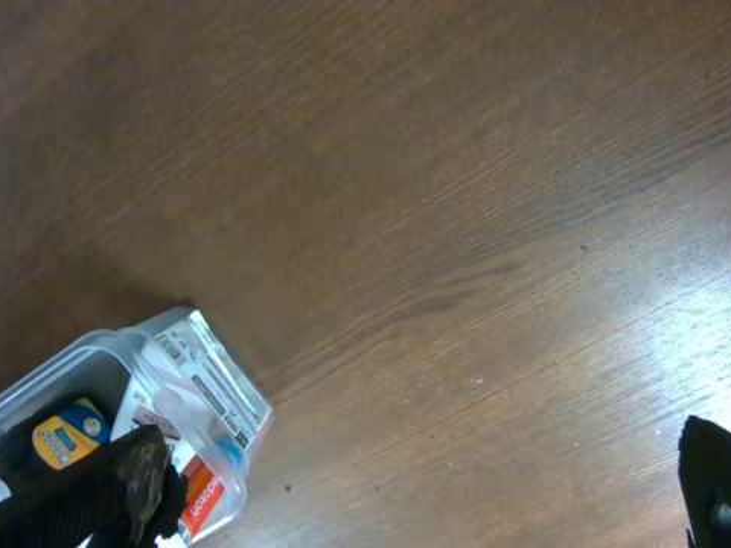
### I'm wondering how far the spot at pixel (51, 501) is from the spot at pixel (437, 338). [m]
0.30 m

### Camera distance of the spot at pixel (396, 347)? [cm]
36 cm

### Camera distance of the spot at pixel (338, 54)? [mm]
318 mm

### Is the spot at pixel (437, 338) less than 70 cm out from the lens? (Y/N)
Y

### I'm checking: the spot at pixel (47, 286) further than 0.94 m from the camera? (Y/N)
N

